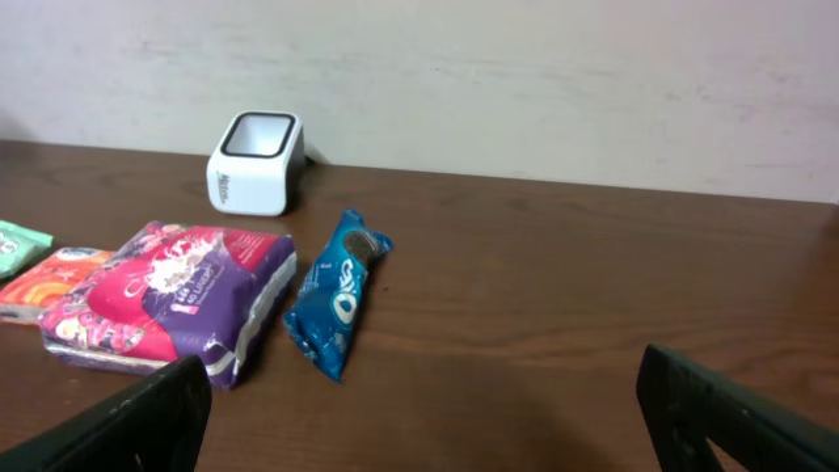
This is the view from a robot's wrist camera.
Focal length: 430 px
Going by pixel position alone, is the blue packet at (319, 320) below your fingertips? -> no
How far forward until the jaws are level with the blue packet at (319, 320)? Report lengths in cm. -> about 17.3 cm
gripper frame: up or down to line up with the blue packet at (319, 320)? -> down
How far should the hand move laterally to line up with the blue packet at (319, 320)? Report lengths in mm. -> 68 mm left
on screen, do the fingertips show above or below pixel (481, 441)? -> above
